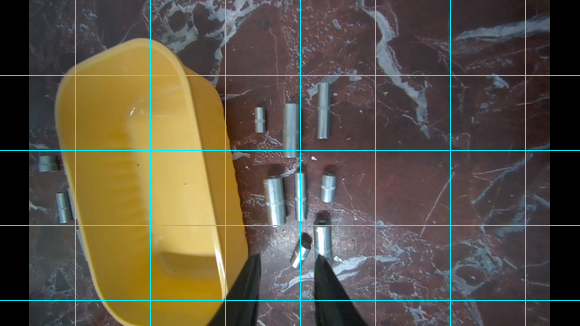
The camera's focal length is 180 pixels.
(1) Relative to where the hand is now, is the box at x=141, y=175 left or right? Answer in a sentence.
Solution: In the photo, the box at x=141, y=175 is found to the left of the gripper.
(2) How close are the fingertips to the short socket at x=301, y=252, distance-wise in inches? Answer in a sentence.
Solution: Measured at the fingertips, my distance to the short socket at x=301, y=252 is 4.0 in.
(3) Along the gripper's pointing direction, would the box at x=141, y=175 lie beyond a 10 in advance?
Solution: No.
